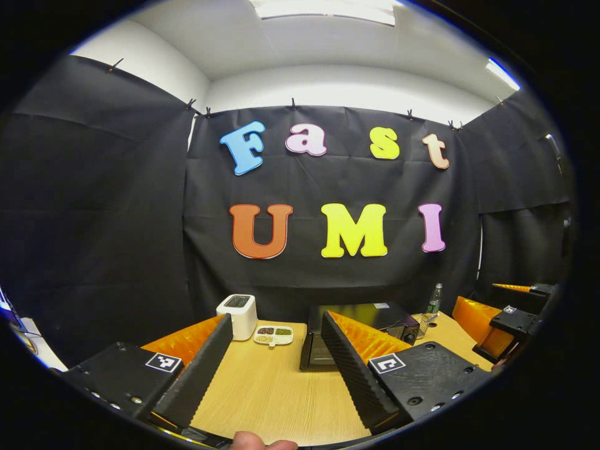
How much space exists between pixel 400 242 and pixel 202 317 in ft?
3.62

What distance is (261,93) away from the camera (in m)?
1.26

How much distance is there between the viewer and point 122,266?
499 mm

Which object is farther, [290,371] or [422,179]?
[422,179]

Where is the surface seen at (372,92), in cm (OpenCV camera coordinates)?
(55.3, -108.6, 107.7)

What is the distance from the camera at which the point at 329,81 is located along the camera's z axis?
121.3 centimetres

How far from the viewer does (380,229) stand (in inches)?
37.70

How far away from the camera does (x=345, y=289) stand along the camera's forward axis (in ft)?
2.93

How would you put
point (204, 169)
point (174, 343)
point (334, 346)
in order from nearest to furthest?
point (174, 343) < point (334, 346) < point (204, 169)

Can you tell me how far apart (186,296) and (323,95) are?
176.3cm

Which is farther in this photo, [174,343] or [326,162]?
[326,162]

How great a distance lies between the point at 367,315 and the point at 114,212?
935 millimetres

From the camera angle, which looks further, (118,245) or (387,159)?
(387,159)

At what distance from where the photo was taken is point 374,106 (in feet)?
3.51

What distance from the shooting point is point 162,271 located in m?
0.68

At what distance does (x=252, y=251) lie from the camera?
0.90 m

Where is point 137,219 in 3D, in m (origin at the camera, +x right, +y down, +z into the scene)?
(-0.622, -0.030, 0.580)

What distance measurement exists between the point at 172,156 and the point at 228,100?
0.97 meters

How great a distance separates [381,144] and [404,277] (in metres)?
0.81

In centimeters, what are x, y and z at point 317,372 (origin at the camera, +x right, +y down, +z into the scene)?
(6.4, 47.7, 42.3)

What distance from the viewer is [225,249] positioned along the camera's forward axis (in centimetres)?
87.9

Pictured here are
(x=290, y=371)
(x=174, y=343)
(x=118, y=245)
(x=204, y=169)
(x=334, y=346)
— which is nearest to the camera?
(x=174, y=343)

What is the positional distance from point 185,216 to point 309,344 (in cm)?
82.2
